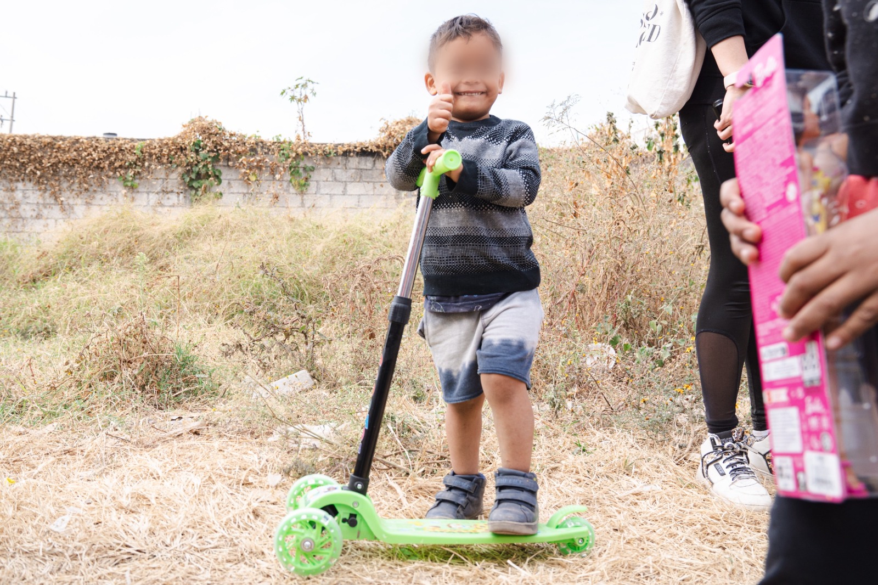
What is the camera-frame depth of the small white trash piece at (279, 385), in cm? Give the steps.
Opposite edges: (252, 396), (311, 377)
Actual span parallel to the image plane ≈ 31.0 cm
Span in pixels = √((311 − 252)² + (396 − 377)²) = 62 px
Focal length ≈ 650 px
Distance = focal length × actual span ÷ span in pixels = 650 × 31.0 ÷ 62 = 325.0 cm
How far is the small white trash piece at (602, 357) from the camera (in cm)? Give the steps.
Opposite edges: (585, 356), (616, 356)
Actual span parallel to the image plane ≈ 15.6 cm
Span in pixels = 616 − 585 = 31 px
Distance = focal length × actual span ÷ span in pixels = 650 × 15.6 ÷ 31 = 327.1 cm
